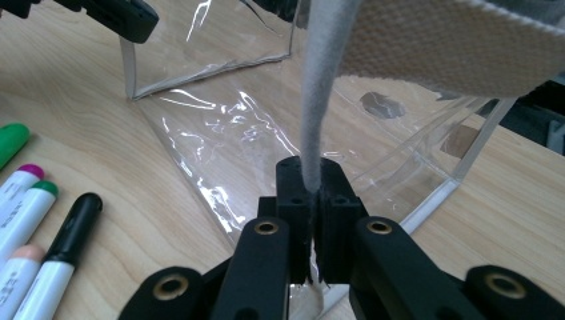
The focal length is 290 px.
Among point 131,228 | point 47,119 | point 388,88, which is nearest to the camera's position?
point 131,228

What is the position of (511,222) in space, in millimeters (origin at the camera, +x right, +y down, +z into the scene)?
(192, 51, 240)

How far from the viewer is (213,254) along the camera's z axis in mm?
183

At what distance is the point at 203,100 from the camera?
0.931 feet

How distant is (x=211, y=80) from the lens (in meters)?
0.31

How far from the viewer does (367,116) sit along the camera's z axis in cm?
30.9

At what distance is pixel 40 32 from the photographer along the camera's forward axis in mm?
321

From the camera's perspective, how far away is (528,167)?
293mm

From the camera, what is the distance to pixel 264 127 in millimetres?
272

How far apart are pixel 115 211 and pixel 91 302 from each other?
5.7cm

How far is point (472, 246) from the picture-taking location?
21.7 cm

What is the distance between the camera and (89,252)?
6.79 inches

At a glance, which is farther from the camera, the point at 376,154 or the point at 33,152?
the point at 376,154

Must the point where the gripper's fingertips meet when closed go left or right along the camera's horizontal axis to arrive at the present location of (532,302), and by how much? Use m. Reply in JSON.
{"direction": "right", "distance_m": 0.035}

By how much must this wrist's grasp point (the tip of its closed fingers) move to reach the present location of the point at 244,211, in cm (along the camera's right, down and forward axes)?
(-3.5, 2.8, 9.5)

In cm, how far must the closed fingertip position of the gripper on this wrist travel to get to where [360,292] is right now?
4.7

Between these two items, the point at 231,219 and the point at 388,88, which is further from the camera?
the point at 388,88

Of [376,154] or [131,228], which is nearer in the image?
[131,228]

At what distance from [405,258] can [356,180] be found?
0.610 ft

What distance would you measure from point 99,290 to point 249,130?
163 millimetres

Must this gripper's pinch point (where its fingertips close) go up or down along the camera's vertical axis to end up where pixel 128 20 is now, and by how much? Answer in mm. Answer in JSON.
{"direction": "up", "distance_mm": 108}

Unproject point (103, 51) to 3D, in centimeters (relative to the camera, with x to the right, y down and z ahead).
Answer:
(-19.5, -12.0, 31.5)

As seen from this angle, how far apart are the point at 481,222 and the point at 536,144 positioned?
16.6 centimetres

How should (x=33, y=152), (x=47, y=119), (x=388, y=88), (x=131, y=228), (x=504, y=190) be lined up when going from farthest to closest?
(x=388, y=88)
(x=504, y=190)
(x=47, y=119)
(x=33, y=152)
(x=131, y=228)

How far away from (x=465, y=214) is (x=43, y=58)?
425 millimetres

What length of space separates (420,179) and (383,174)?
0.04 metres

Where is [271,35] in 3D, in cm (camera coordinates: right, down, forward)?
(-1.4, -17.6, 40.3)
